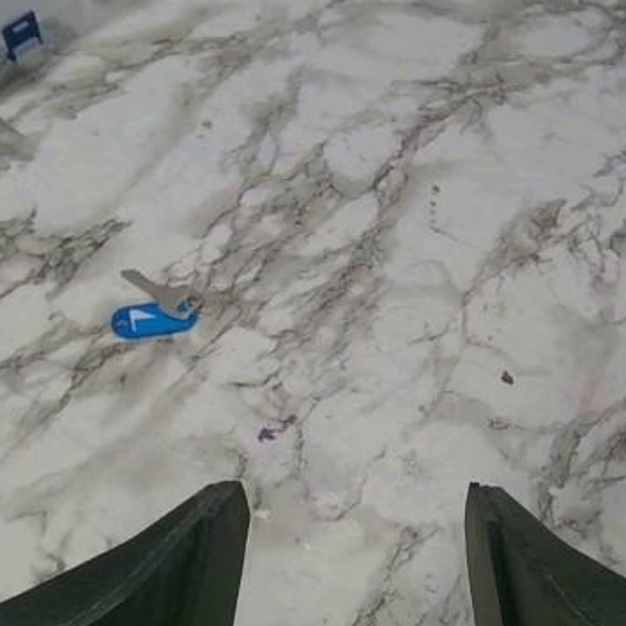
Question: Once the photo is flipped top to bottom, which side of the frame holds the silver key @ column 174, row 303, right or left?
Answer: Left.

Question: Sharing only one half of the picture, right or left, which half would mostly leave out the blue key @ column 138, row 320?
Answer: Right.

